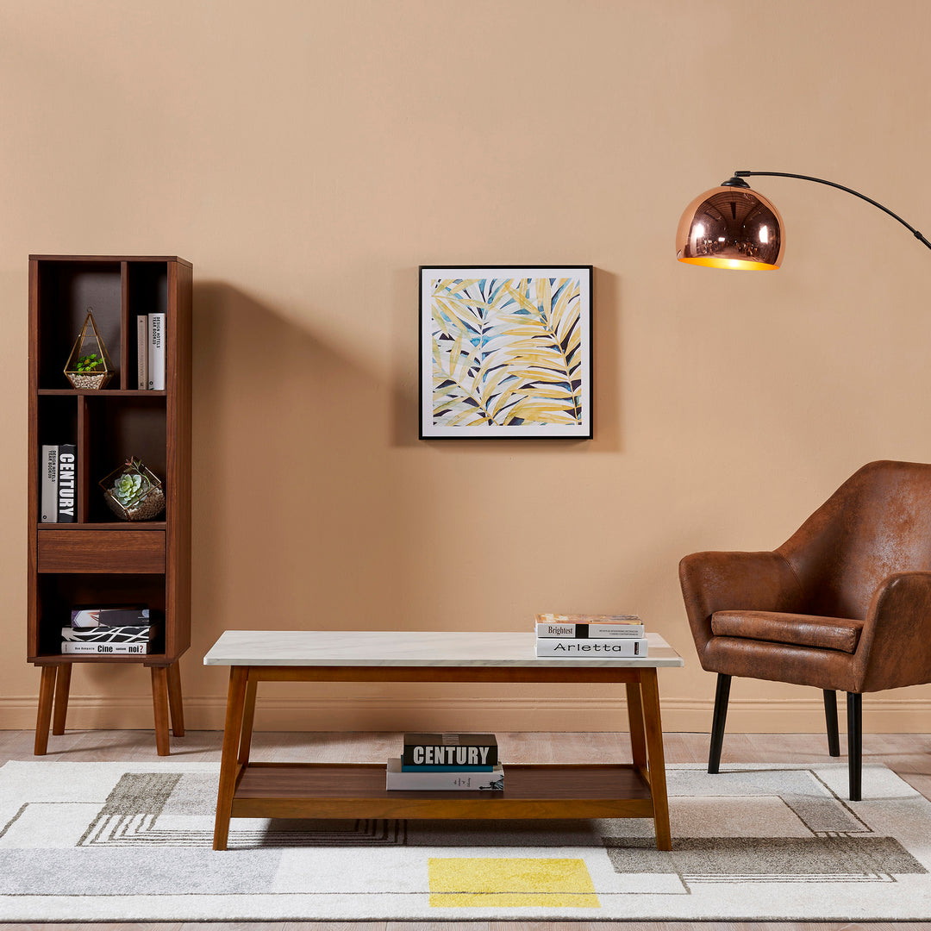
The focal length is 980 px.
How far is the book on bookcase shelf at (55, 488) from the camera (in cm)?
328.9
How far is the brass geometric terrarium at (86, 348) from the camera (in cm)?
332.2
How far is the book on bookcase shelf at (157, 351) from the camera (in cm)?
330.3
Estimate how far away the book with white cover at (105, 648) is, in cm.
328.9
